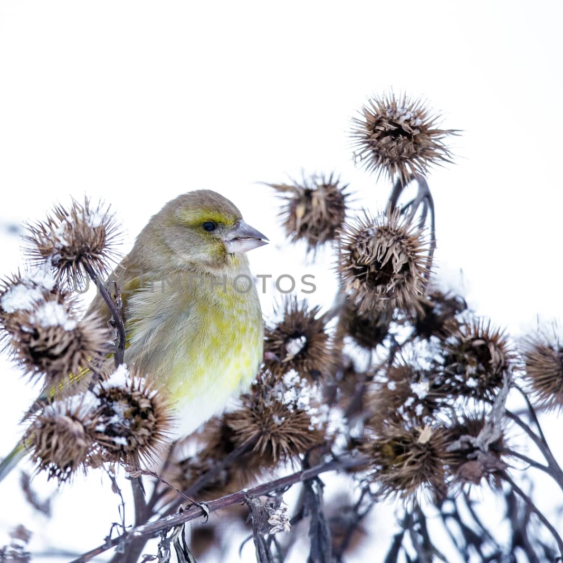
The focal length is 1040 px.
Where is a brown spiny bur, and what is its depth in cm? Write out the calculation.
Pixel: (383, 261)
Edges: (379, 215), (389, 309)
Span in the image = √((389 − 379)² + (309 − 215)²) = 95 px
Actual span ≈ 2.8 cm
Distance from the camera = focal length × actual span / span in the image = 1040 × 2.8 / 95 = 30.7 cm
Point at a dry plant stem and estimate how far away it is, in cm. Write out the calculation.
Pixel: (113, 315)
Edges: (88, 264), (123, 360)
Span in the image = √((123 − 88)² + (360 − 264)²) = 102 px
Actual span ≈ 2.7 cm
Distance from the camera = focal length × actual span / span in the image = 1040 × 2.7 / 102 = 27.5 cm
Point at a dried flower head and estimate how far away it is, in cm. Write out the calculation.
Pixel: (399, 136)
Edges: (353, 123), (452, 154)
Span in the image = √((452 − 353)² + (154 − 123)²) = 104 px
Actual span ≈ 3.1 cm
Distance from the camera = focal length × actual span / span in the image = 1040 × 3.1 / 104 = 31.0 cm
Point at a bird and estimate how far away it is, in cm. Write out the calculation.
Pixel: (188, 308)
Edges: (172, 435), (220, 197)
Span in the image = √((220 − 172)² + (435 − 197)²) = 243 px
Actual span ≈ 9.0 cm
Distance from the camera = focal length × actual span / span in the image = 1040 × 9.0 / 243 = 38.5 cm
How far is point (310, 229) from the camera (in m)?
0.35
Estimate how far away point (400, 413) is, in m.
0.32
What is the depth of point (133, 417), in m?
0.27
